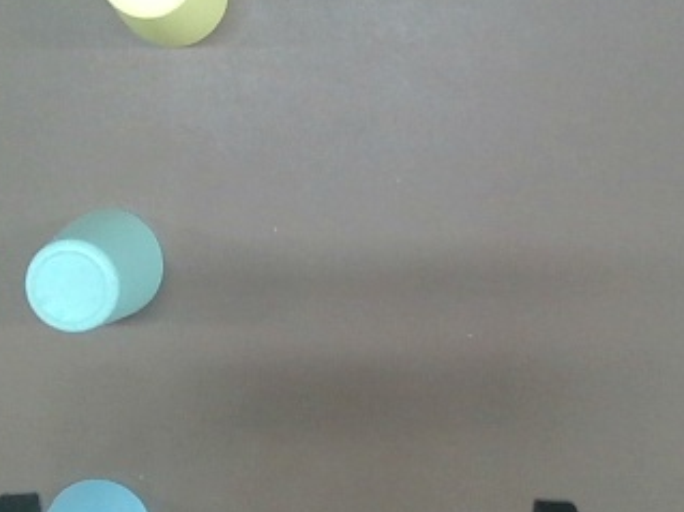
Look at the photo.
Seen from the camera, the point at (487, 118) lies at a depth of 560 mm.
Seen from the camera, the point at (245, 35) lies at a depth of 551 mm.
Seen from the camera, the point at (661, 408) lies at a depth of 593 mm.
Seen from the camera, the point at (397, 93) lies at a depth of 557 mm.
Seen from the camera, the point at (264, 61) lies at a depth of 554 mm.
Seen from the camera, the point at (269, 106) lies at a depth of 559 mm.
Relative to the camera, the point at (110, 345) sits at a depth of 586 mm.
